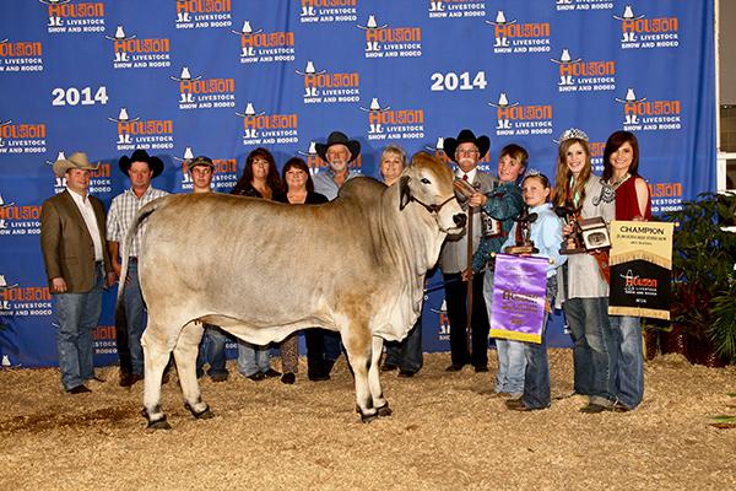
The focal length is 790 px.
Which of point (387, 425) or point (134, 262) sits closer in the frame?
point (387, 425)

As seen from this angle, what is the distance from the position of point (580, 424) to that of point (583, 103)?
391 centimetres

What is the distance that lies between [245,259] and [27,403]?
9.03 ft

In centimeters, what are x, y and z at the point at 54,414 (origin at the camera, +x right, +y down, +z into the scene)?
(-255, 137, 641)

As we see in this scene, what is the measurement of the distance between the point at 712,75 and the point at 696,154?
32.1 inches

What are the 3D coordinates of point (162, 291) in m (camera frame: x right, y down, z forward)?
(-1.45, 0.33, 5.57)

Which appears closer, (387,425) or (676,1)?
(387,425)

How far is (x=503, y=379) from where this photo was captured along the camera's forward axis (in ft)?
21.3

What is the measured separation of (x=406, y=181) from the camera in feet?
18.4

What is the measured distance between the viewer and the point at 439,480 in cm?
450

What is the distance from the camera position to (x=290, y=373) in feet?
24.0

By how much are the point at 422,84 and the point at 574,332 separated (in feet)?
11.3

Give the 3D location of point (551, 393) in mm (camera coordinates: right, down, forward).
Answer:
(1541, 1242, 6617)

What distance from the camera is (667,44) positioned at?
8.14 metres

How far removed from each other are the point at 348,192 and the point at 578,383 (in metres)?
2.32

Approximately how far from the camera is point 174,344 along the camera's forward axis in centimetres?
568

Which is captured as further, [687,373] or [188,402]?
[687,373]

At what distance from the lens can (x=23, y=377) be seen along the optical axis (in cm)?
798

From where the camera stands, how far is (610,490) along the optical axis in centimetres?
432

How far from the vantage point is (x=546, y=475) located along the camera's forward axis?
4566mm

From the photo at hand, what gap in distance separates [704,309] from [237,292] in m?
4.50
